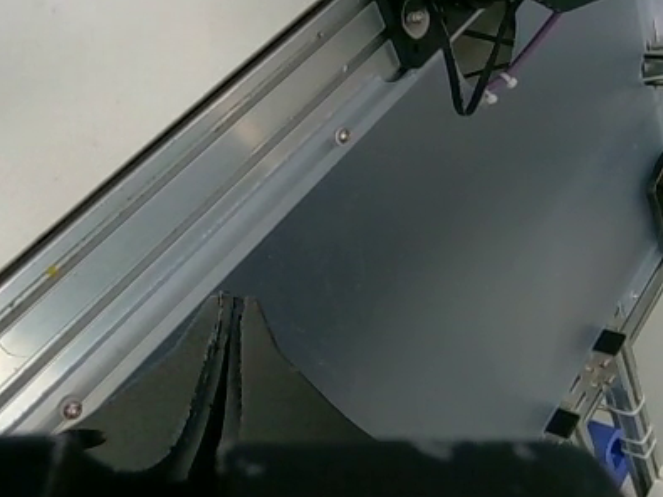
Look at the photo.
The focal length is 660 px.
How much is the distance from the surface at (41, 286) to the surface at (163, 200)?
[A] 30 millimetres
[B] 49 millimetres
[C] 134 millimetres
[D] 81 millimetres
[D]

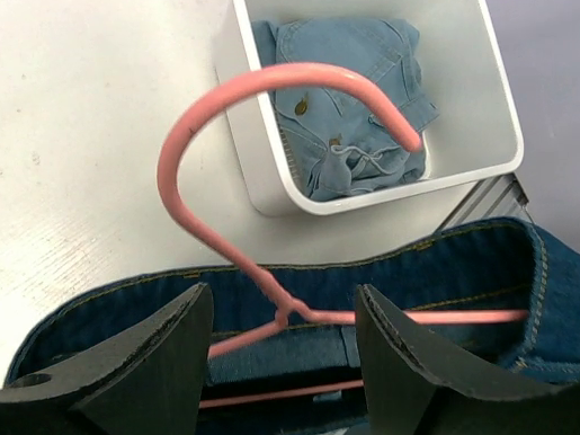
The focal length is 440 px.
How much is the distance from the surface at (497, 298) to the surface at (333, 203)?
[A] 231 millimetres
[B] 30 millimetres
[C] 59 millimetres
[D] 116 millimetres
[A]

